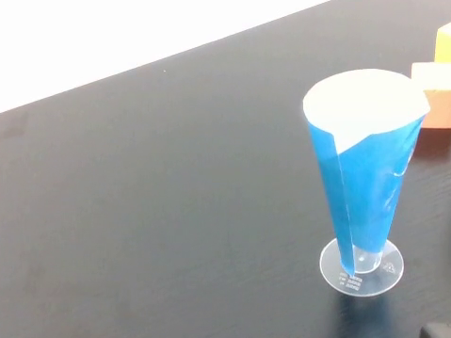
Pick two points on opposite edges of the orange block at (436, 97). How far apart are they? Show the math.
Real size ≈ 5.4 cm
Endpoints: (436, 62), (436, 128)
Apparent size = 128 - 62 = 66 px
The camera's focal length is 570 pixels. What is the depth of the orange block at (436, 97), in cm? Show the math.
Depth = focal length × real size / apparent size = 570 × 5.4 / 66 = 46.6 cm
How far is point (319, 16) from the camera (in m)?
0.656
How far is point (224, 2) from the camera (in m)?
0.641
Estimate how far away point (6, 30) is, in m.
0.565
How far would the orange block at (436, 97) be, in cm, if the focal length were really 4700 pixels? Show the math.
Depth = focal length × real size / apparent size = 4700 × 5.4 / 66 = 384.5 cm
